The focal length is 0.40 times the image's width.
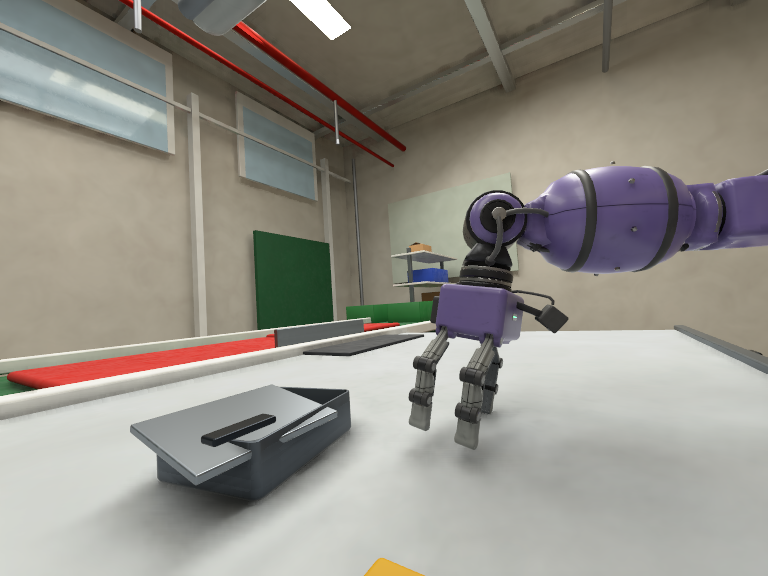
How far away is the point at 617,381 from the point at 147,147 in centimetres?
472.9

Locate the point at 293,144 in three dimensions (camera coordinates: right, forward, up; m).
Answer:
(-1.520, 5.550, 2.410)

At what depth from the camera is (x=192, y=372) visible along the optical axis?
0.849 metres

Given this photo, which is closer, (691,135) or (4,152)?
(4,152)

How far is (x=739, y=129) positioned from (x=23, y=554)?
19.381 feet

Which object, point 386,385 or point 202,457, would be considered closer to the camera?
point 202,457

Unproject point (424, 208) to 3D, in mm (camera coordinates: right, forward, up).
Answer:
(711, 5801, 1395)

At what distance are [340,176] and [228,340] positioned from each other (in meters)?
5.032

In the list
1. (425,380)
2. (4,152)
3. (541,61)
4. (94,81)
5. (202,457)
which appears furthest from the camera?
(541,61)

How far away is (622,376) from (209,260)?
4626mm

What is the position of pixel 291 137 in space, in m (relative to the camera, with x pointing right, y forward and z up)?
(-1.546, 5.525, 2.516)

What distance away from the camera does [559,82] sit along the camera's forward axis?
15.587 ft

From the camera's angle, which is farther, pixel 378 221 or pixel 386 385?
pixel 378 221

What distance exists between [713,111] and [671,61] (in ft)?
2.691

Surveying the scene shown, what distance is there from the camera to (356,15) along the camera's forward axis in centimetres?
380.3

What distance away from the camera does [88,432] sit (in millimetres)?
479

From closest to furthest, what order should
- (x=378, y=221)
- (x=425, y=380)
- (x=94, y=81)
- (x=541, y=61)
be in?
(x=425, y=380) → (x=94, y=81) → (x=541, y=61) → (x=378, y=221)

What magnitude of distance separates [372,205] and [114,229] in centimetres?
411.8

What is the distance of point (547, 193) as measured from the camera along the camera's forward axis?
0.388 meters

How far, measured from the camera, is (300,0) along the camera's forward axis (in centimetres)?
355.3

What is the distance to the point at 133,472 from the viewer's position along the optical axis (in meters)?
0.343

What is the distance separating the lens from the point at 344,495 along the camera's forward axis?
27.6 centimetres

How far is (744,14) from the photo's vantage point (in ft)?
12.298
